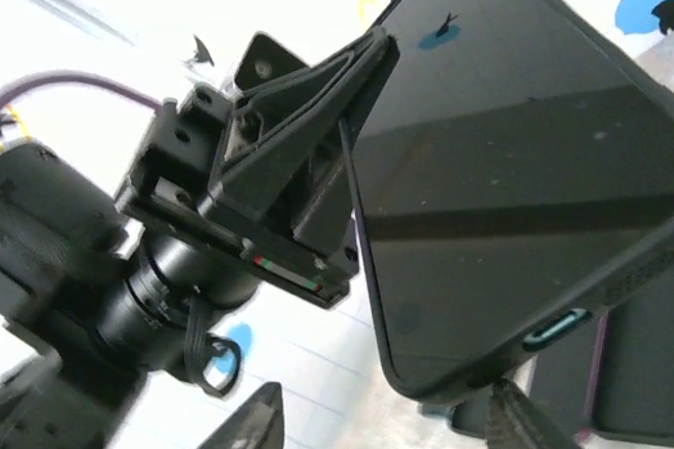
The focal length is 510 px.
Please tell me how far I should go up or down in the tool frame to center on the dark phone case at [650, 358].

143mm down.

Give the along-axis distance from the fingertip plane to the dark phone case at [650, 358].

~180mm.

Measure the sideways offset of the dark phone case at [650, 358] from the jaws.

169mm to the right.

